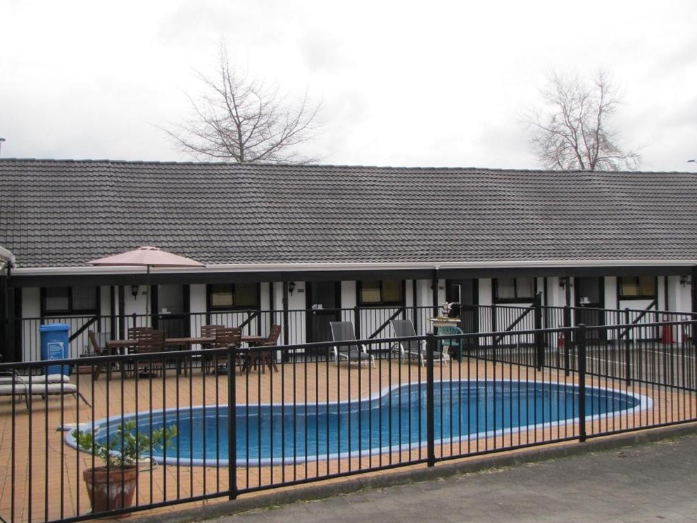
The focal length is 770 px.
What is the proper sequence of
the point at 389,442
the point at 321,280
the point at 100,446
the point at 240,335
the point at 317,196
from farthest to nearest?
the point at 317,196
the point at 321,280
the point at 240,335
the point at 389,442
the point at 100,446

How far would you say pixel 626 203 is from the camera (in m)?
24.5

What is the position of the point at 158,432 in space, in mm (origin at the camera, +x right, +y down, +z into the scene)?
(-1578, 1423, 6391)

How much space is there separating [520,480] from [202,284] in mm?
12474

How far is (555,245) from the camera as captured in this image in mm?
21177

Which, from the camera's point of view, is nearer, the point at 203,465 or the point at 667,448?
the point at 203,465

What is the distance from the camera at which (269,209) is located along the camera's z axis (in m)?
21.0

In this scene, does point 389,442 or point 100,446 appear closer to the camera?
point 100,446

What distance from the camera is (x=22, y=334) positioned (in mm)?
16831

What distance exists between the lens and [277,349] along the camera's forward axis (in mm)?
6812

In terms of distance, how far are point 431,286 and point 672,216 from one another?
30.1 ft

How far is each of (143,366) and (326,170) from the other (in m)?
10.6

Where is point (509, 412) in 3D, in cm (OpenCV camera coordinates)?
(195, 182, 927)

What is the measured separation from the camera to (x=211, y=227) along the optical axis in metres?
19.6

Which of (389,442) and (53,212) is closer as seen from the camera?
(389,442)

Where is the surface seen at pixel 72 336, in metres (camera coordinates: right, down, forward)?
(-6.25, 1.69, 17.39)

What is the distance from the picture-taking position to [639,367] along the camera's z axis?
11.4 meters

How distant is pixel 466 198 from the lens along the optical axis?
2336 cm

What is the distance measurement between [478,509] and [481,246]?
14.5 meters

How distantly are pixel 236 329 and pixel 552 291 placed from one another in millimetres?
9767

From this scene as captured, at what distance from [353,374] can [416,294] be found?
5013mm

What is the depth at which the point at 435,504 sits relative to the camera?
6513mm

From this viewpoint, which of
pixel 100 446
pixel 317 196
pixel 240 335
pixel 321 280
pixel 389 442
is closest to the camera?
pixel 100 446
